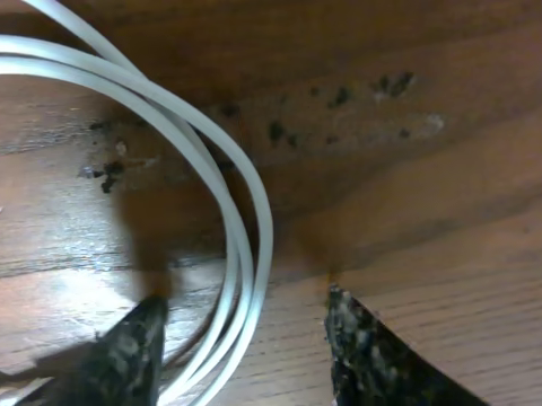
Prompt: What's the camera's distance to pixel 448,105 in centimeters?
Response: 8.9 centimetres

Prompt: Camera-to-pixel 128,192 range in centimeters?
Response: 8.3 centimetres

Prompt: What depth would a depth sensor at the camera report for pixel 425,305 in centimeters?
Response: 11.2 centimetres

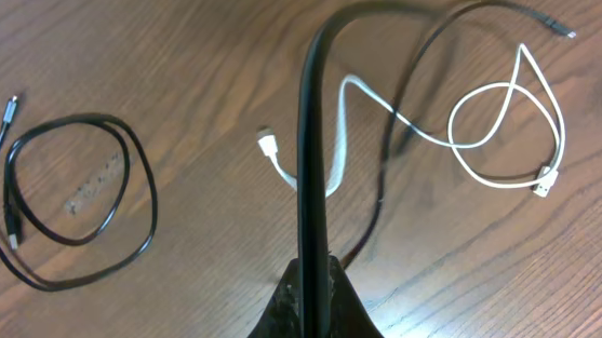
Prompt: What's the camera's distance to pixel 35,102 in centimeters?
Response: 34.4 centimetres

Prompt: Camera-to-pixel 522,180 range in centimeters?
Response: 32.1 centimetres

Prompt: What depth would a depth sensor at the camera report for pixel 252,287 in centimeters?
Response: 32.7 centimetres

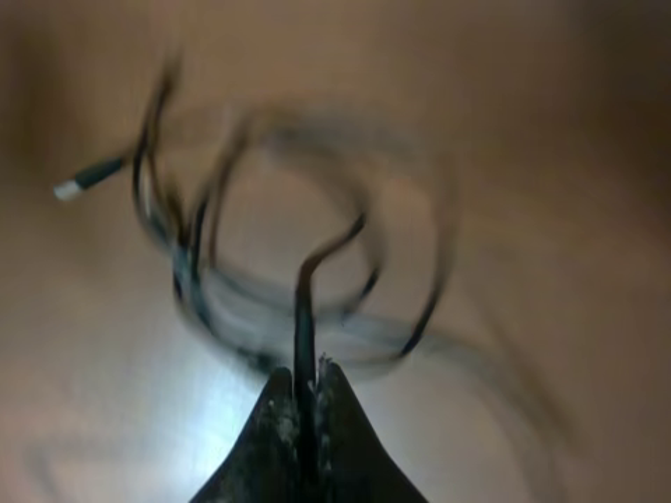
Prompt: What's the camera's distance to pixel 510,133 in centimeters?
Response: 22.8 centimetres

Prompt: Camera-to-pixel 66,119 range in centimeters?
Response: 24.6 centimetres

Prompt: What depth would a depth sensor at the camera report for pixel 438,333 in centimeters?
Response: 24.0 centimetres

